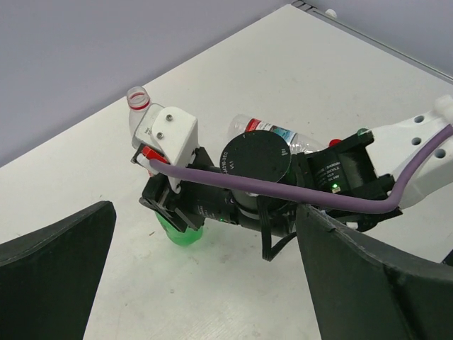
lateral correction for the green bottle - left
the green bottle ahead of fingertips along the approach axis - 15 centimeters
